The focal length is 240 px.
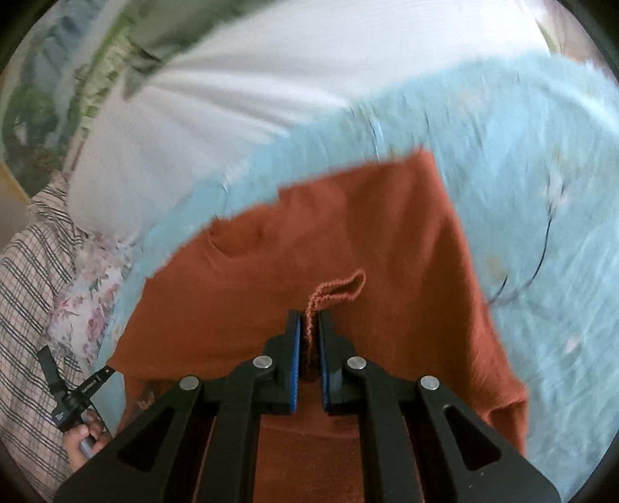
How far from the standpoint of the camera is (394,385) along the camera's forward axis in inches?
2.66

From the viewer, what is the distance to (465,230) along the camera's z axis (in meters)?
0.144

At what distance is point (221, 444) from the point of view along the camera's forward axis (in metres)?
0.042

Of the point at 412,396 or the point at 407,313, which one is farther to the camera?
the point at 407,313

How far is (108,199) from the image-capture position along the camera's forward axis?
466 mm

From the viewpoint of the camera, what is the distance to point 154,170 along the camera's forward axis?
0.426 meters

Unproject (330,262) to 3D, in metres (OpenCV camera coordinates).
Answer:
(0.020, 0.006, 0.204)

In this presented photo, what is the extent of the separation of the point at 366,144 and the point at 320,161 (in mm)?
67

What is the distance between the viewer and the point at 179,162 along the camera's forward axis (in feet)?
1.380

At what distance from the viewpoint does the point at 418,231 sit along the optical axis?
0.494ft

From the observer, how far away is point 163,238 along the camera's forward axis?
18.60 inches

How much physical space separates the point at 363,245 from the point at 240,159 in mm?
340

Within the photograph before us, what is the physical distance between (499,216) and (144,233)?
2.438ft

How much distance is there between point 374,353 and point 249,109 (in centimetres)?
41.4

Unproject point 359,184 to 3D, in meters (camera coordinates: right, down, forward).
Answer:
(0.051, -0.069, 0.219)

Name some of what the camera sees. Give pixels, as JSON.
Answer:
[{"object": "plaid fabric", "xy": [35, 279]}]

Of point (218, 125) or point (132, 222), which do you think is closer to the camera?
point (218, 125)

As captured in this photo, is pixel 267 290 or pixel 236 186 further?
pixel 236 186
